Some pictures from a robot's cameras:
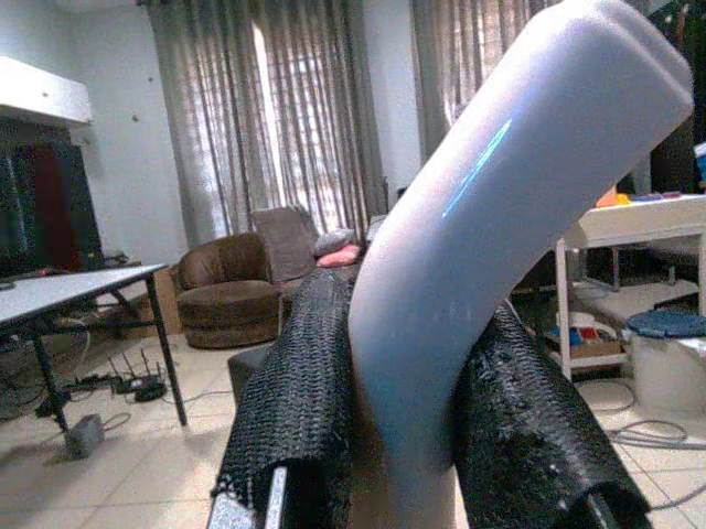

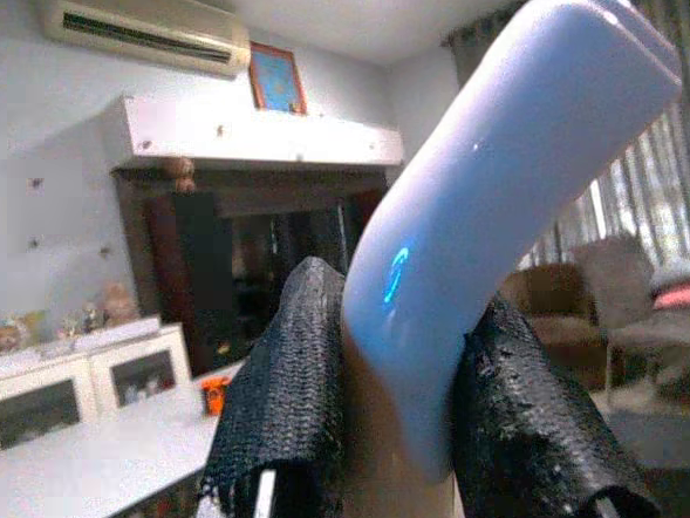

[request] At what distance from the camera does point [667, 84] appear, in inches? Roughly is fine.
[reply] 3 in.
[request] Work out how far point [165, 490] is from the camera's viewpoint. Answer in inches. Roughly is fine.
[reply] 33 in.
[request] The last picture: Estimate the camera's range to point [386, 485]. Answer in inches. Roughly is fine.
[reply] 3 in.
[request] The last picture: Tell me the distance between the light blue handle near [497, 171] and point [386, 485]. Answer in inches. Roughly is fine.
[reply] 2 in.
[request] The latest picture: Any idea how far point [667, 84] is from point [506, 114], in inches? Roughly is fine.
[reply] 1 in.
